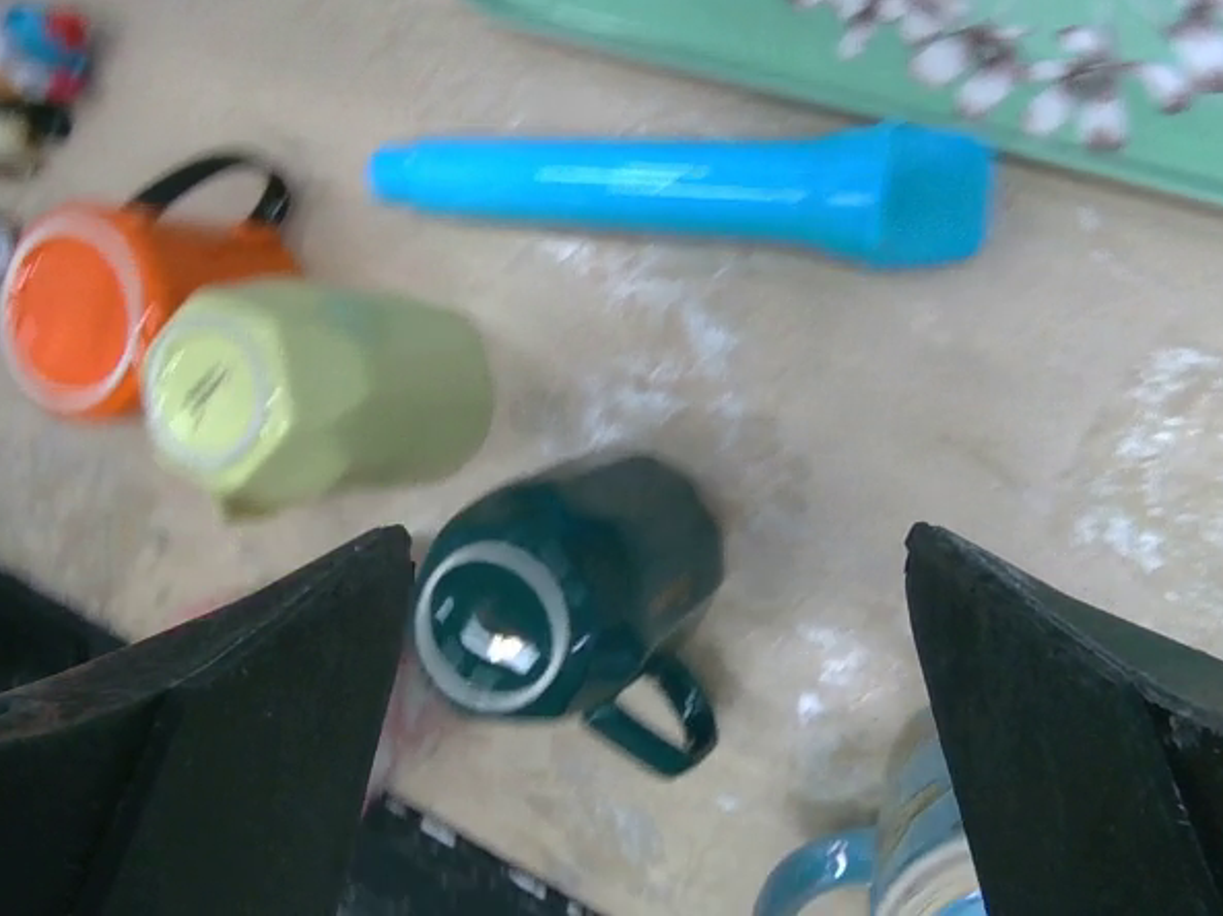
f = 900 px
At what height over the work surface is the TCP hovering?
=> 20 centimeters
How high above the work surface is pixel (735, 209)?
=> 3 centimeters
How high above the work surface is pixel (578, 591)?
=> 11 centimeters
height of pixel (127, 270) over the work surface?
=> 8 centimeters
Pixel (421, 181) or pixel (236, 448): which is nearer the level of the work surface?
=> pixel (421, 181)
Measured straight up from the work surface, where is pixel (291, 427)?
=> 11 centimeters
